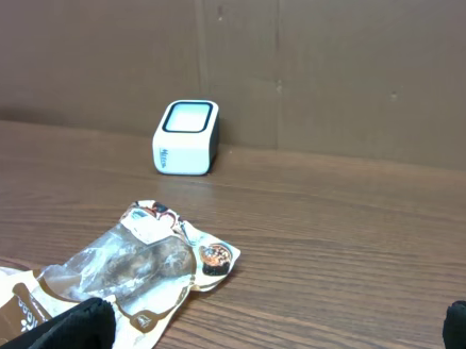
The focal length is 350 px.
1. Please say whether the packet seen at [154, 260] lies to the right of the robot's hand. Answer in JSON.
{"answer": false}
2. In the direction the gripper is pointing, how far off is the packet seen at [154, 260]? (Unit: centimeters) Answer in JSON.
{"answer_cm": 19.8}
